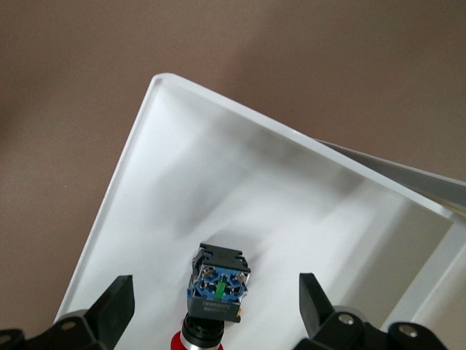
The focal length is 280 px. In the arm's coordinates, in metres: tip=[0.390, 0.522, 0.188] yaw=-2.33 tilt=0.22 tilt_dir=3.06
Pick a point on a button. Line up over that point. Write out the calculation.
Button: pixel (219, 286)
Going straight down, the gripper lands at: (213, 260)
Error right in the picture ≈ 0.002 m
Error up in the picture ≈ -0.017 m
Picture right, in the arm's axes = (cos(yaw), sin(yaw)) = (cos(-2.33), sin(-2.33)) = (-0.688, -0.725)
Picture up, in the arm's axes = (-sin(yaw), cos(yaw)) = (0.725, -0.688)
Move = error right × picture right + error up × picture up = 0.002 × (-0.688, -0.725) + (-0.017) × (0.725, -0.688) = (-0.014, 0.010) m
Target = tip + move = (0.390, 0.522) + (-0.014, 0.010) = (0.376, 0.532) m
Distance to move = √((-0.014)² + 0.010²) = 0.017 m
Already lined up (within 0.02 m)? 0.017 < 0.02, so yes
